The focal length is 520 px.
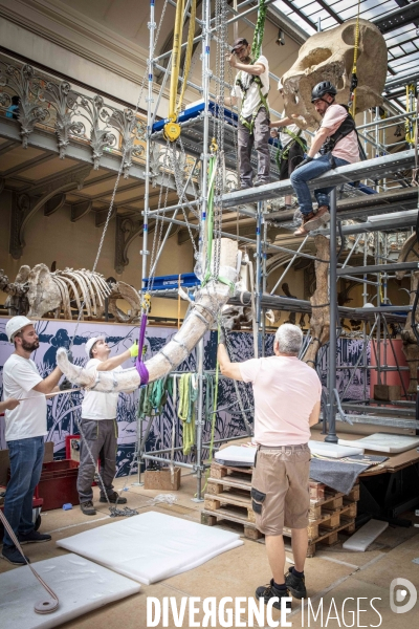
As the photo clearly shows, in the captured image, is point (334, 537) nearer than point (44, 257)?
Yes

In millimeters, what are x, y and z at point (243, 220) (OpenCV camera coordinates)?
(1064, -2929, 16109)

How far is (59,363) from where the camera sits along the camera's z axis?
2.66 m

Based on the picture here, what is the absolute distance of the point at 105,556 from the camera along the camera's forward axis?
462 centimetres

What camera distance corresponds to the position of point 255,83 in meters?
6.48

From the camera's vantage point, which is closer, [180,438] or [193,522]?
[193,522]

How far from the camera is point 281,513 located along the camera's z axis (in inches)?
150

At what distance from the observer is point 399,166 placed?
5531 mm

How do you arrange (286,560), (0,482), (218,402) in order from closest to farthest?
1. (286,560)
2. (0,482)
3. (218,402)

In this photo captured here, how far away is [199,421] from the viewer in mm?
6910

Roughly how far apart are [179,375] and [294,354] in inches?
143

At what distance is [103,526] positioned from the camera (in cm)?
549

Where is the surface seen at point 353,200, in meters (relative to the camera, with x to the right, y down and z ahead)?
(1.98, -1.56, 7.09)

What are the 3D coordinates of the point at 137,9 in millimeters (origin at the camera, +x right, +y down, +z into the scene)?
(-2019, -8562, 14508)

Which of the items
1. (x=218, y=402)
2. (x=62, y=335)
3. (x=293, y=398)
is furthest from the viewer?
(x=218, y=402)

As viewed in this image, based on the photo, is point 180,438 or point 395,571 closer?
point 395,571

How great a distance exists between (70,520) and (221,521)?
1.72m

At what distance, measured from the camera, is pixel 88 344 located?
20.6 ft

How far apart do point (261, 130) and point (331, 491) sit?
14.1 ft

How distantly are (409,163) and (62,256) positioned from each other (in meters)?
11.2

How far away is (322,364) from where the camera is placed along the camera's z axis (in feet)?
41.3

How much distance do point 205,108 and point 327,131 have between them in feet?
5.60

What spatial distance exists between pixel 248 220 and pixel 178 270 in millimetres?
3164
